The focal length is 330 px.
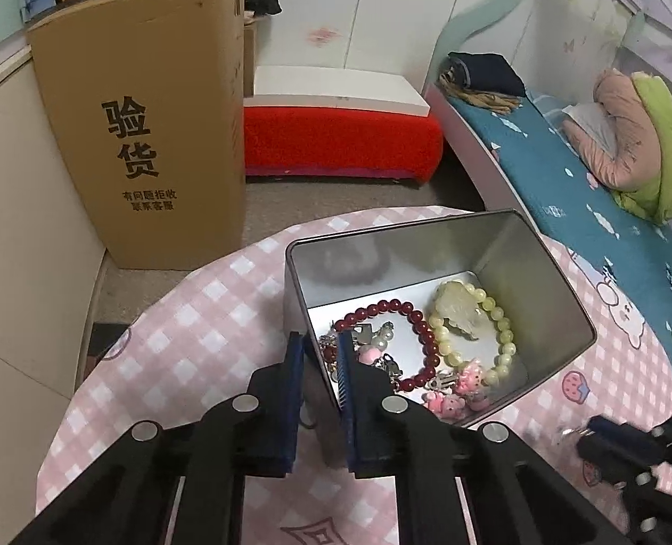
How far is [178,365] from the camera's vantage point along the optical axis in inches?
6.45

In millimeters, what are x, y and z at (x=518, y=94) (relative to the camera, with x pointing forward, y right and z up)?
(1071, 770, 729)

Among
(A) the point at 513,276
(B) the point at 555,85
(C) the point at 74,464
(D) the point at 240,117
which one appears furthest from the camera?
(B) the point at 555,85

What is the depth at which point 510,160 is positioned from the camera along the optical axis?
2.991ft

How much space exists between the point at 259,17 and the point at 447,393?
1167mm

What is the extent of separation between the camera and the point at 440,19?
1030mm

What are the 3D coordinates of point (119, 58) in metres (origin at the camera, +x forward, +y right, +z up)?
(0.426, -0.410, 0.407)

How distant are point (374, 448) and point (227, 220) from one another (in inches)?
34.40

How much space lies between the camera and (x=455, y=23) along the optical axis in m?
1.025

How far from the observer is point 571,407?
0.179 m

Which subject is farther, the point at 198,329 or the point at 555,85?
the point at 555,85

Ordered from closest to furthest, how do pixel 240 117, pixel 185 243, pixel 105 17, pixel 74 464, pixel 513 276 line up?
pixel 74 464 < pixel 513 276 < pixel 105 17 < pixel 240 117 < pixel 185 243

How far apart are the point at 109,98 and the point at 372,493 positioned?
0.763m

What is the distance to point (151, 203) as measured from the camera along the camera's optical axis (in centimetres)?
75.8

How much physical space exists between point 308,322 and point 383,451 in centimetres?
6.2

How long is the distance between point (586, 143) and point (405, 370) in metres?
1.472

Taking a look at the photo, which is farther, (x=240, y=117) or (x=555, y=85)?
(x=555, y=85)

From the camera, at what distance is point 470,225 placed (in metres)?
0.175

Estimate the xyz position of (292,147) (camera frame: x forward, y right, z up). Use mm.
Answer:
(1109, -153, 447)

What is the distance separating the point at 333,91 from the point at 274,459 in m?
1.191

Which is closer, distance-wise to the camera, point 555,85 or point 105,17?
point 105,17

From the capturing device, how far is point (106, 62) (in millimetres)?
423

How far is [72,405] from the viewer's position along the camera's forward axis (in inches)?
5.26
